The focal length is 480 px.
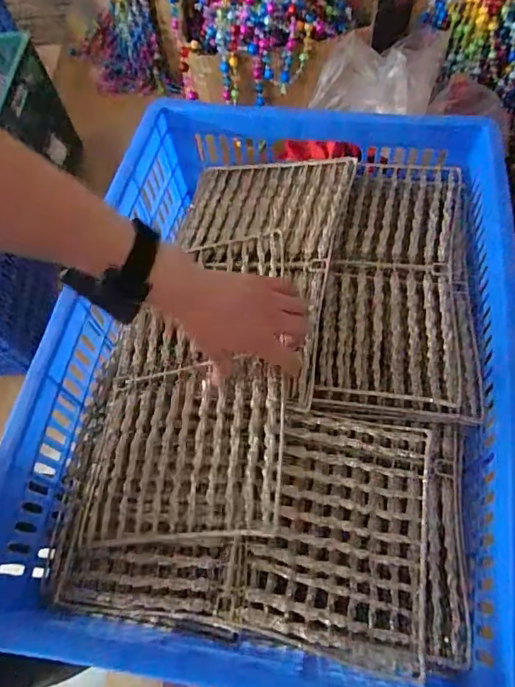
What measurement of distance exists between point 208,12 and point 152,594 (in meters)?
1.337

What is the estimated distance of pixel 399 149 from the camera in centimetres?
65.7

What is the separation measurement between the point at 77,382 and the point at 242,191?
1.106 feet

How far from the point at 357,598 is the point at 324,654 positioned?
54 mm

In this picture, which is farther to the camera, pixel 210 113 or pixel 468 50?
pixel 468 50

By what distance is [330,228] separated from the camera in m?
0.583

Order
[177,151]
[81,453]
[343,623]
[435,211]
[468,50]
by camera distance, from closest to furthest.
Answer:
[343,623] < [81,453] < [435,211] < [177,151] < [468,50]

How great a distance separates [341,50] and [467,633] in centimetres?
124.3

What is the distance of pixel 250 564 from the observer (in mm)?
458

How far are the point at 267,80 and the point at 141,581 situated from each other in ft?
3.749

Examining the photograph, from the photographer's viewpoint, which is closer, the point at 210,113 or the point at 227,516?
the point at 227,516

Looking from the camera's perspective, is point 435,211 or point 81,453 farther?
point 435,211

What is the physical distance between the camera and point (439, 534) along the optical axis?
47.8 centimetres

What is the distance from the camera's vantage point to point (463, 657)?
41.8cm

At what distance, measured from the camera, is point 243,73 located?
119.1cm

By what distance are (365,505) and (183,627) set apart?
0.213m

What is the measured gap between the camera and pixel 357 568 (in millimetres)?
436

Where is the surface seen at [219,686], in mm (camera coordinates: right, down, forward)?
(-28, 258, 360)

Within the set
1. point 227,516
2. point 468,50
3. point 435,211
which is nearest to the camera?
point 227,516

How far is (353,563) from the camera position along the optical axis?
439 millimetres

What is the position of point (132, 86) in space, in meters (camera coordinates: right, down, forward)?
(-0.516, -1.068, 2.059)

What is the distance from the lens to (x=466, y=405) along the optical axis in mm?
517

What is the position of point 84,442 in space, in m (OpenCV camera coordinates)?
(-0.202, 0.117, 0.579)
